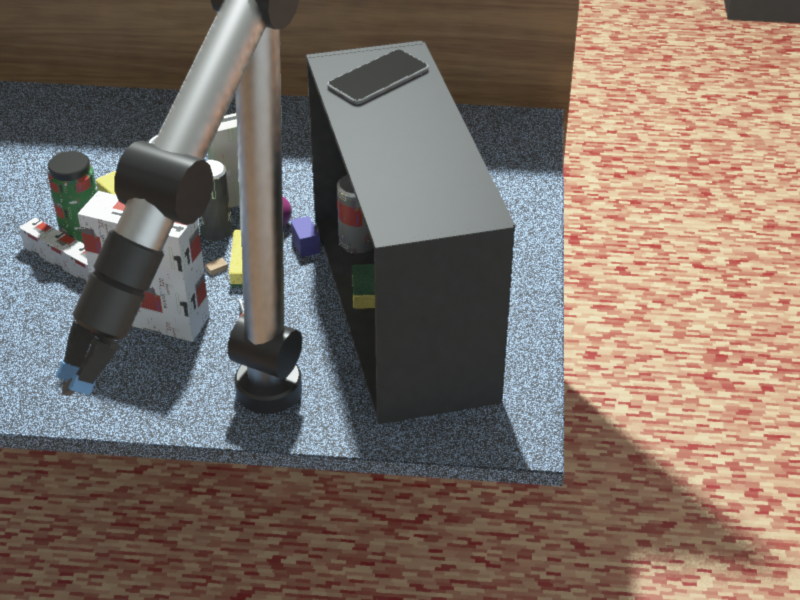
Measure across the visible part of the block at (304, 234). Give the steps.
Actual size ≈ 6.6 cm
Edges: (301, 217), (309, 255)
Apparent size = √((309 - 301)² + (255 - 217)²) = 39 px
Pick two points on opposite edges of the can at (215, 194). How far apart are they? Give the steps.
Actual size ≈ 13.9 cm
Edges: (215, 161), (215, 241)
Apparent size = 241 - 161 = 80 px
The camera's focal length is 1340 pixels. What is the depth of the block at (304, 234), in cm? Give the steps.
Distance from the camera = focal length × actual size / apparent size = 1340 × 6.6 / 39 = 226.8 cm
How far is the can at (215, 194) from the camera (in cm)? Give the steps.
Distance from the camera = focal length × actual size / apparent size = 1340 × 13.9 / 80 = 232.8 cm
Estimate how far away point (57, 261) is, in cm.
219.0
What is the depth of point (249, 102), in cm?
165.7
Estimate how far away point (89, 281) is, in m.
1.467
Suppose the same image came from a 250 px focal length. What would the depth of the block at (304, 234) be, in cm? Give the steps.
Distance from the camera = focal length × actual size / apparent size = 250 × 6.6 / 39 = 42.3 cm
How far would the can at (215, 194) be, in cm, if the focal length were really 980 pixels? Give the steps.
Distance from the camera = focal length × actual size / apparent size = 980 × 13.9 / 80 = 170.3 cm
